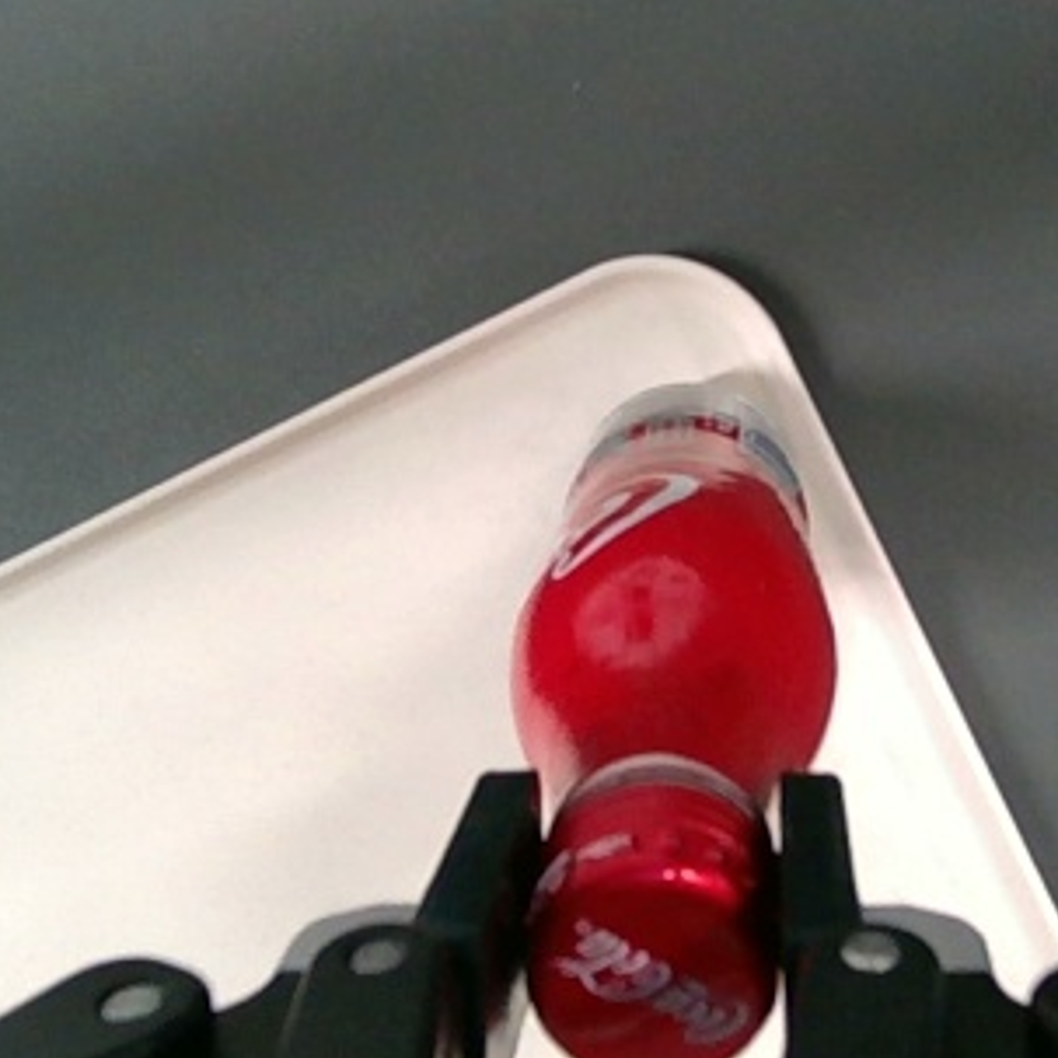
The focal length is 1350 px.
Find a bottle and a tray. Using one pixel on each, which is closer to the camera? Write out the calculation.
Bottle: pixel (675, 633), depth ~ 17.9 cm
Tray: pixel (193, 735), depth ~ 34.2 cm
Compare the depths: 17.9 < 34.2
Closer: bottle
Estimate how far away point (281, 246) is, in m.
0.333
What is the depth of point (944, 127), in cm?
32.0
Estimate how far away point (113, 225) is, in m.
0.335
